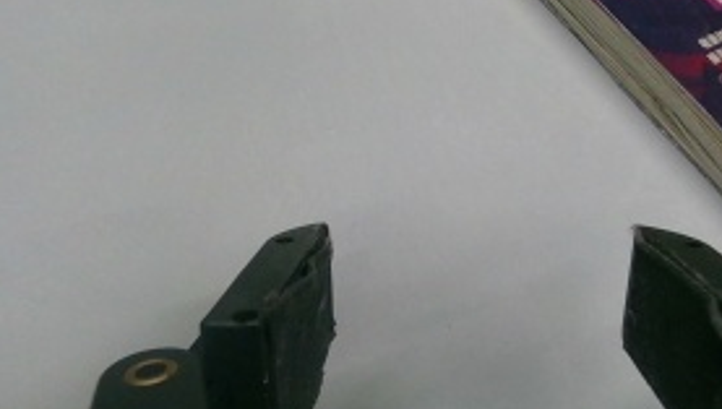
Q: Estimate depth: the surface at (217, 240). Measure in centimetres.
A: 14.0 cm.
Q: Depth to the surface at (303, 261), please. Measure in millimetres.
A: 88 mm.
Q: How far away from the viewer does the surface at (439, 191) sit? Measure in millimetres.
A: 151 mm.
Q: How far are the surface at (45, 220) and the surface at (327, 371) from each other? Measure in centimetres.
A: 7.7 cm.
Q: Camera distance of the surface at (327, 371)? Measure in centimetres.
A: 12.2 cm.
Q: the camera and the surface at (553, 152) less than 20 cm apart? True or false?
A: True.
